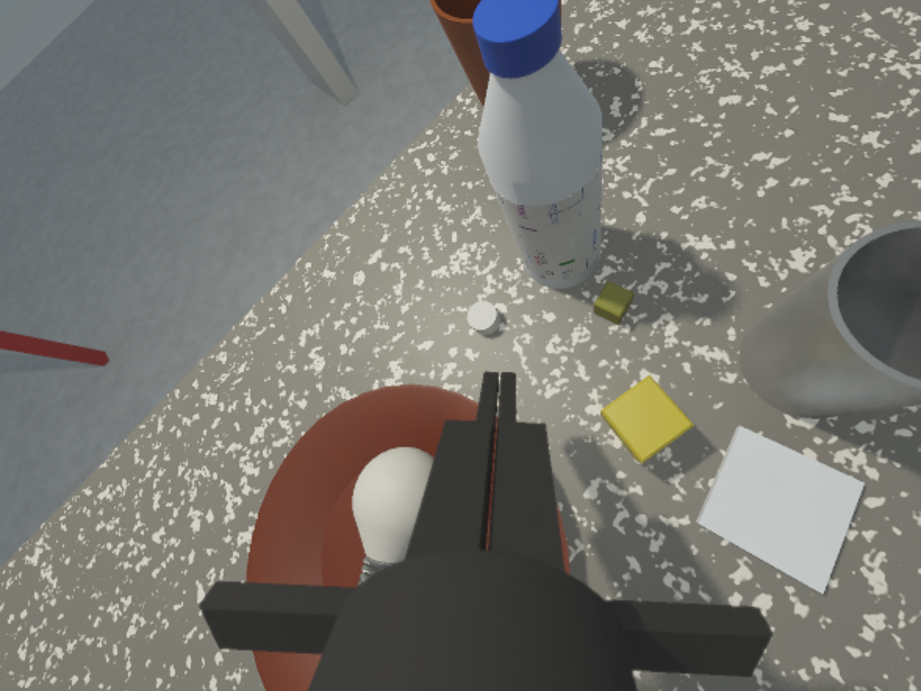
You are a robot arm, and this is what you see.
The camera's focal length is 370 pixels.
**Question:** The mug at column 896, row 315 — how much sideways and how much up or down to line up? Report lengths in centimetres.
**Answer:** Right by 20 centimeters; up by 3 centimeters

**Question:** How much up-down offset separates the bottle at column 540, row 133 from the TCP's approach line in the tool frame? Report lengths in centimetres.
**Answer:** Up by 11 centimeters

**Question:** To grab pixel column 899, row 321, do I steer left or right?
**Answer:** Right

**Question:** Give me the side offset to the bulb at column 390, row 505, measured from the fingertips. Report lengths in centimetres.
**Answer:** Left by 6 centimeters

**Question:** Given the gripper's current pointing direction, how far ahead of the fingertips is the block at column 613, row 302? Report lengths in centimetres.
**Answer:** Around 7 centimeters

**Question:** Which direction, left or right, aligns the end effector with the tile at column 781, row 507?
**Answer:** Right

